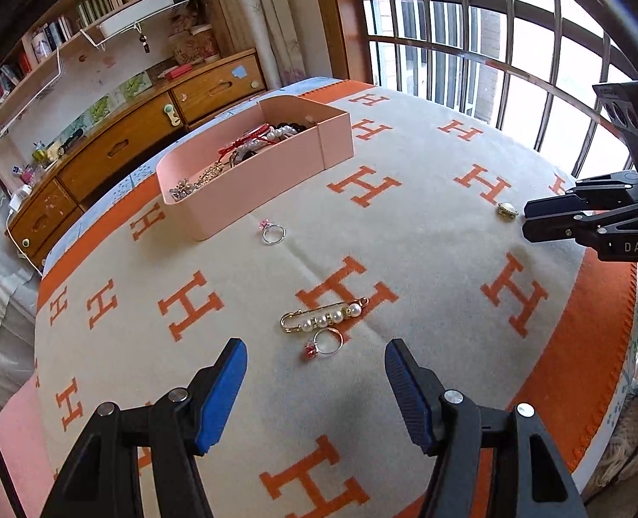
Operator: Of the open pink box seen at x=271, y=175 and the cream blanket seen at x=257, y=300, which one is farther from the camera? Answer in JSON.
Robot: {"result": "open pink box"}
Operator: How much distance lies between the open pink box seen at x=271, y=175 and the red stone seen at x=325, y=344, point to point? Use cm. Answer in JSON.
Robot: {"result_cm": 14.5}
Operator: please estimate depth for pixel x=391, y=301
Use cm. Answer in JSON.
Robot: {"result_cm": 15.5}
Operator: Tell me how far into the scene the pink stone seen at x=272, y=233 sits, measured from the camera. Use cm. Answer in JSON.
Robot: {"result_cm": 20.5}
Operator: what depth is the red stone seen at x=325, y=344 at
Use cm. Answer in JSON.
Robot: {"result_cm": 14.6}
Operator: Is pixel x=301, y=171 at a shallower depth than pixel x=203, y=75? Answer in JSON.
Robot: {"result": true}
